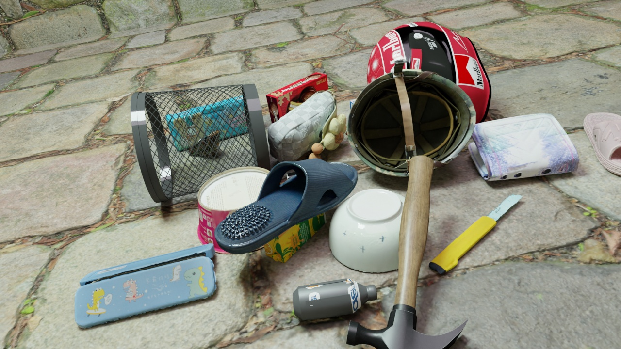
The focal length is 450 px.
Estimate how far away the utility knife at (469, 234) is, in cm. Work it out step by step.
Edges: (434, 271), (517, 195)
True span parallel to the image plane ≈ 17.3 cm
Span in the image = √((517 − 434)² + (271 − 195)²) = 113 px
Depth = focal length × true span ÷ span in the image = 450 × 17.3 ÷ 113 = 68.9 cm
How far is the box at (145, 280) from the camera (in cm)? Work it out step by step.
Edges: (74, 304), (213, 268)
True span parallel to the image plane ≈ 21.9 cm
Span in the image = √((213 − 74)² + (304 − 268)²) = 144 px
Depth = focal length × true span ÷ span in the image = 450 × 21.9 ÷ 144 = 68.4 cm
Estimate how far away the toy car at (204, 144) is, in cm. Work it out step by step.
Edges: (189, 152), (220, 133)
True span parallel to the image plane ≈ 8.5 cm
Span in the image = √((220 − 189)² + (152 − 133)²) = 36 px
Depth = focal length × true span ÷ span in the image = 450 × 8.5 ÷ 36 = 106.2 cm
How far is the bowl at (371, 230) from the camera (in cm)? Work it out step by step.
Edges: (371, 188), (371, 273)
True span parallel to the image plane ≈ 13.2 cm
Span in the image = 273 − 188 = 85 px
Depth = focal length × true span ÷ span in the image = 450 × 13.2 ÷ 85 = 69.9 cm
